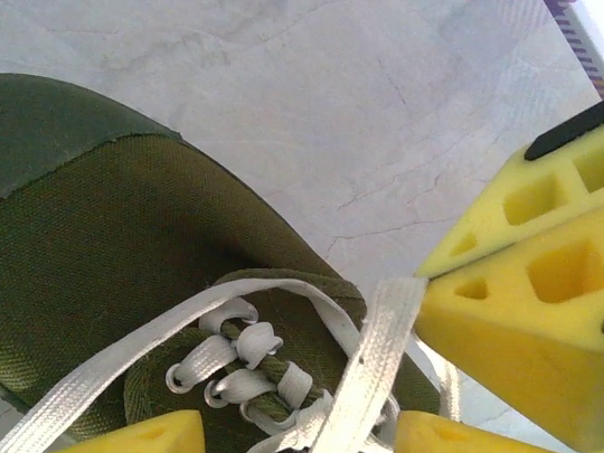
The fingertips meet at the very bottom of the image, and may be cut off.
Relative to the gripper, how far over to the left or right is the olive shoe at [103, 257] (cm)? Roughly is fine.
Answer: left: 6 cm
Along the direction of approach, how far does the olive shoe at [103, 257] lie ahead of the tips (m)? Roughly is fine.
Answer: approx. 0.05 m
